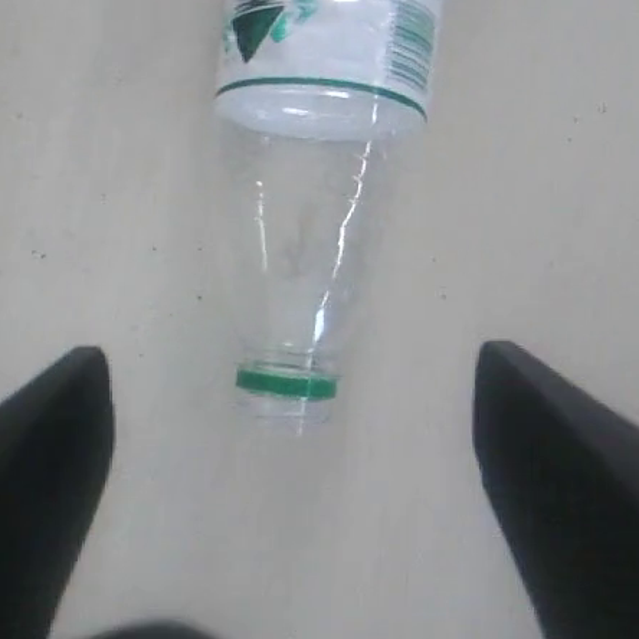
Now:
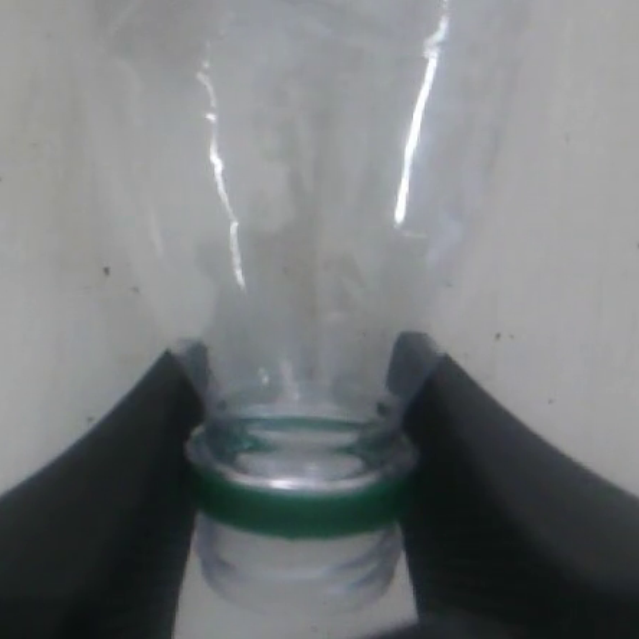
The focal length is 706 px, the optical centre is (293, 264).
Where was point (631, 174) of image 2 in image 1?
[428, 236]
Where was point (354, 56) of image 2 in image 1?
[292, 164]
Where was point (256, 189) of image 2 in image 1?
[237, 224]
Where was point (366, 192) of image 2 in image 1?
[292, 231]
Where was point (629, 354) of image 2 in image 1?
[421, 327]
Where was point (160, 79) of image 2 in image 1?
[195, 167]
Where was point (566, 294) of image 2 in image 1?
[391, 293]
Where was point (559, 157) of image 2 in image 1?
[393, 224]
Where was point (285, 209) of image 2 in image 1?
[251, 236]
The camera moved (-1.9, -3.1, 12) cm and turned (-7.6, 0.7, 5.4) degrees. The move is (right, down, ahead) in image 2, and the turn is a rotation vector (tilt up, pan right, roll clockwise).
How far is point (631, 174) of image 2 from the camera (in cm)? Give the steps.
Same point in image 1: (428, 236)
Lens distortion: small
Corrected for the turn = (428, 236) rotated by (7.6, -0.7, -5.4) degrees = (413, 129)
Shift in x = 413 - 631 = -218 px
Pixels from centre = 413 - 293 = 120 px
Depth = (focal length * move right - pixels from centre * move ahead) / shift = (706 * (-1.9) - 120 * 12) / (-218) = (-1341.4 - 1440) / (-218) = -2781.4 / (-218) = 12.8 cm
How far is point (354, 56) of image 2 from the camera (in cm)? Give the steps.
Same point in image 1: (292, 164)
Lens distortion: small
Corrected for the turn = (292, 164) rotated by (7.6, -0.7, -5.4) degrees = (269, 67)
Shift in x = 269 - 354 = -85 px
Pixels from centre = 269 - 293 = -24 px
Depth = (focal length * move right - pixels from centre * move ahead) / shift = (706 * (-1.9) - (-24) * 12) / (-85) = (-1341.4 - (-288)) / (-85) = -1053.4 / (-85) = 12.4 cm
